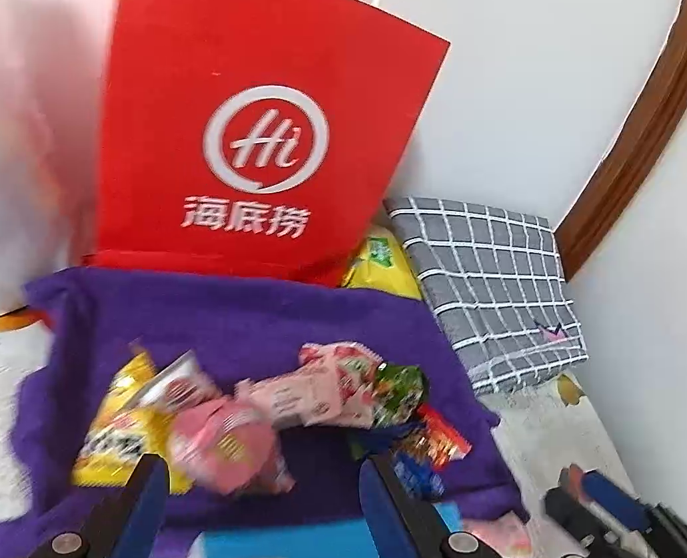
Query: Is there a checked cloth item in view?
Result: Yes, there is a grey and white checked item on the right.
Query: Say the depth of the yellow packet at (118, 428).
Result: ~7.4 in
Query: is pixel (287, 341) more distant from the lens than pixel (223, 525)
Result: yes
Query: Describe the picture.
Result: A gripper hovers over colourful wrapped snacks on purple cloth, with a red bag with white lettering and a grey checked item behind them.
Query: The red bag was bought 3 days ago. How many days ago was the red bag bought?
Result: The red bag was bought 3 days ago.
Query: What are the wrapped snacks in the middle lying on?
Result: The purple cloth.
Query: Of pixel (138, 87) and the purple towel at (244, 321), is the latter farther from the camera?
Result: yes
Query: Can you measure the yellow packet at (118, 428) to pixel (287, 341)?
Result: ~6.7 in
